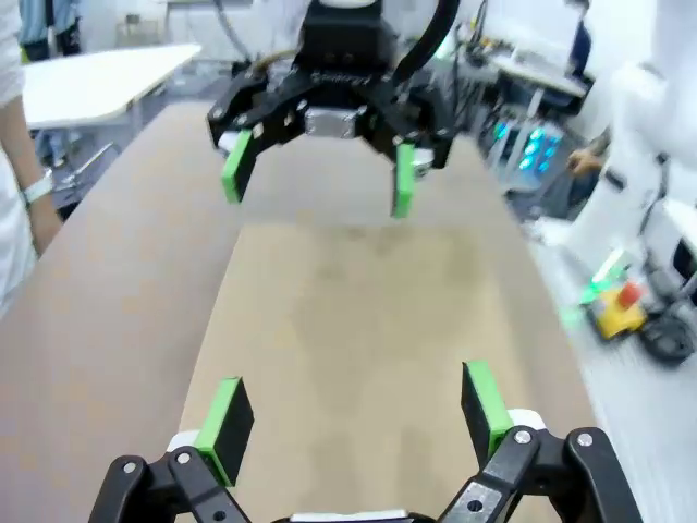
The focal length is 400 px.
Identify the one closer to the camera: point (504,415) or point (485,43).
Point (504,415).
